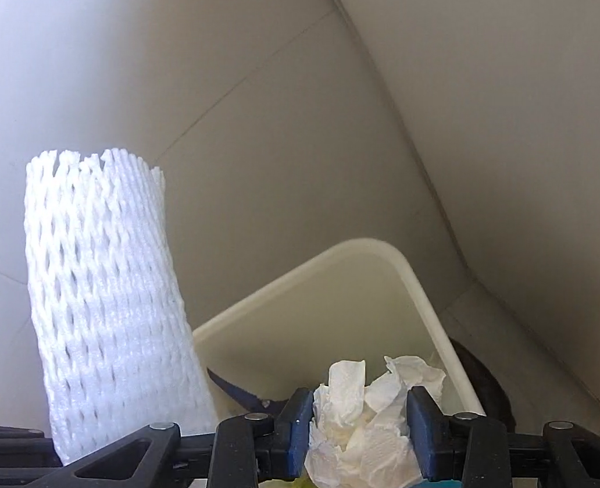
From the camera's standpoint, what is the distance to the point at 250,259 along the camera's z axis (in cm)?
43.8

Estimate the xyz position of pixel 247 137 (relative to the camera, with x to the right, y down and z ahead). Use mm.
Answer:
(-46, -91, 363)

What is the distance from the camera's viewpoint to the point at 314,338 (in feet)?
1.233

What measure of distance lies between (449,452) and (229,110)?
1.046ft

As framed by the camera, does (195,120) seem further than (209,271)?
No

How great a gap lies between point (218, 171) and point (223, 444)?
0.315 meters

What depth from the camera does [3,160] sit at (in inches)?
11.37

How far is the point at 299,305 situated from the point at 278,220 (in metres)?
0.108

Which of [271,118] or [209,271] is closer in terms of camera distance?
[271,118]

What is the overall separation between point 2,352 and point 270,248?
318mm

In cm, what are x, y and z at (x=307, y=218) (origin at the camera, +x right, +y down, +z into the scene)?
(0.7, -2.6, 43.5)

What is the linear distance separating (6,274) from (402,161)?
0.409 m

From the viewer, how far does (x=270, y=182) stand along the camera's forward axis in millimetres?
396

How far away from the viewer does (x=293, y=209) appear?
0.423 metres

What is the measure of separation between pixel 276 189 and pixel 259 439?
327mm

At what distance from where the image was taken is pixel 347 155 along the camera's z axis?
407 mm

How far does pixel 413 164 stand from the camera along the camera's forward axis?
0.445 m

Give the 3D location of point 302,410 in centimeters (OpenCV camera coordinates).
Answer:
(0.0, 4.4, 10.8)

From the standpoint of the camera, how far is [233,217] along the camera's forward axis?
0.403 m

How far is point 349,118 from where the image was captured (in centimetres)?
38.3

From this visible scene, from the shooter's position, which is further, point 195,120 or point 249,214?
point 249,214
